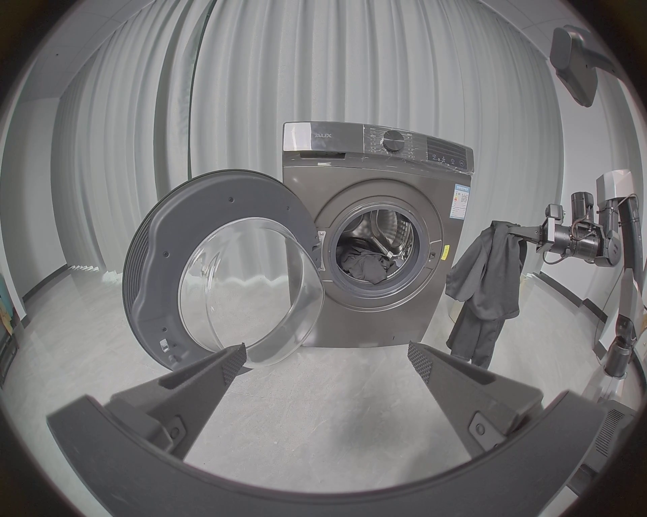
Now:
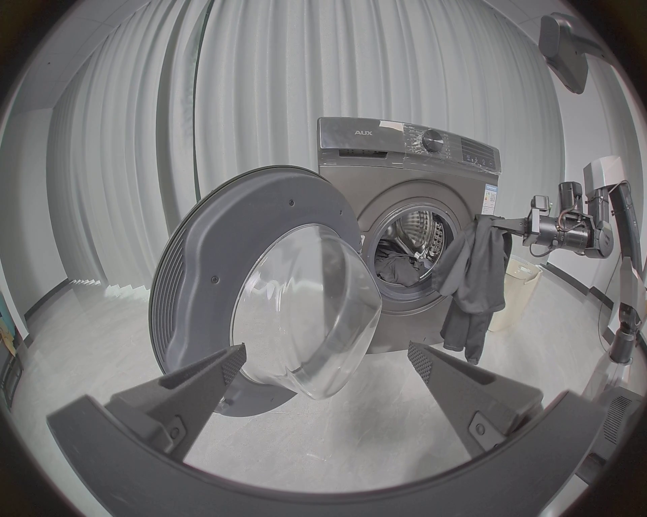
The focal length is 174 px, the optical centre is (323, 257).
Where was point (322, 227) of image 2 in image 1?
[267, 220]
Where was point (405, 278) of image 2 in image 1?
[372, 276]
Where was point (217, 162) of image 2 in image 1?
[210, 159]
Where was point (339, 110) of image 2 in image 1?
[325, 112]
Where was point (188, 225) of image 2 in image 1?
[153, 215]
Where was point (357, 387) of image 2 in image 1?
[321, 378]
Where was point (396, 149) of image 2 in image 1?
[355, 149]
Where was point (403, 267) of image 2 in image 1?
[371, 265]
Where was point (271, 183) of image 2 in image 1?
[212, 185]
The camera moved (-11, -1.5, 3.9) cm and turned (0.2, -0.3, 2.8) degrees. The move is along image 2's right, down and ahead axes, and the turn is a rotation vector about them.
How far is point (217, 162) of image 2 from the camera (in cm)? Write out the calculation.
In image 1: (210, 159)
Lens distortion: too large to triangulate
Estimated depth ~ 83.3 cm
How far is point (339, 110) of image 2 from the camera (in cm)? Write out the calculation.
In image 1: (325, 112)
Lens distortion: too large to triangulate
Estimated depth ~ 75.0 cm
